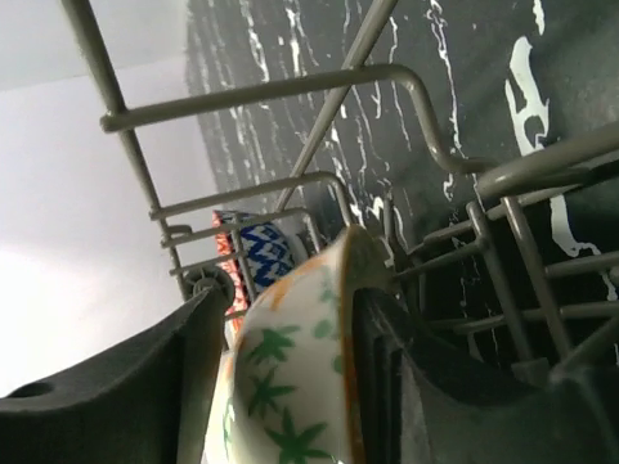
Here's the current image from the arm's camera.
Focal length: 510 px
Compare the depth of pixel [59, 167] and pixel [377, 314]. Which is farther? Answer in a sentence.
The farther one is pixel [59, 167].
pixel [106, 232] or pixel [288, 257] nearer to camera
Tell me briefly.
Pixel [288, 257], it seems.
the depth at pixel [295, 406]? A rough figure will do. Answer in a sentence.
I'd estimate 4 inches.
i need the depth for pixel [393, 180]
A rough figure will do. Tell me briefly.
Maybe 8 inches.
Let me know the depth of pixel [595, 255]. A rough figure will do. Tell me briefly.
Around 4 inches.
